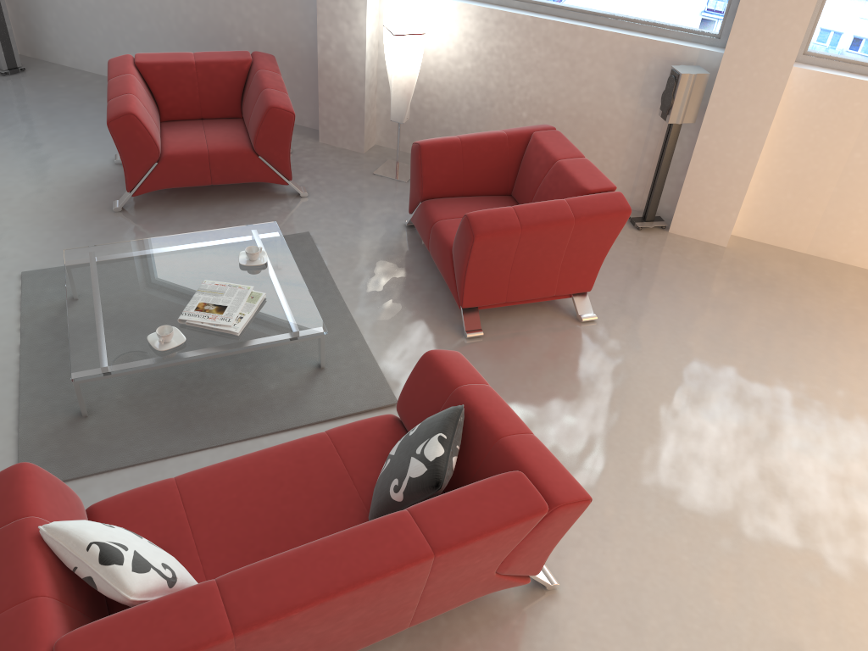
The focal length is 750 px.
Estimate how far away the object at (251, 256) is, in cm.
409.5
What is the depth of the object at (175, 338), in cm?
350.7
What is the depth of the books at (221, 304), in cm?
374.9
